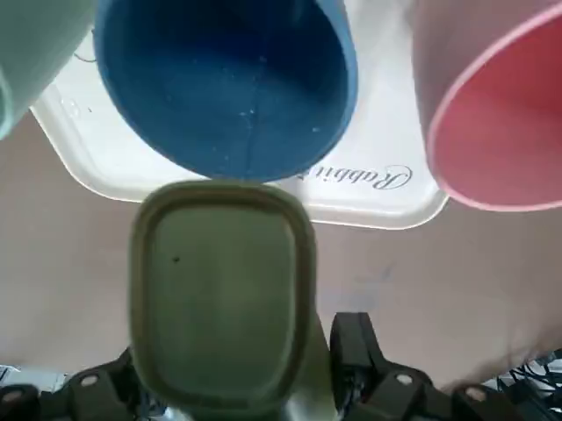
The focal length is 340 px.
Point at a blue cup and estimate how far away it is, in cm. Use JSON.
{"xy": [224, 96], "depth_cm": 15.3}
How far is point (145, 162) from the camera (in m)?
0.278
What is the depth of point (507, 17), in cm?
8.6
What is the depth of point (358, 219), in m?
0.299
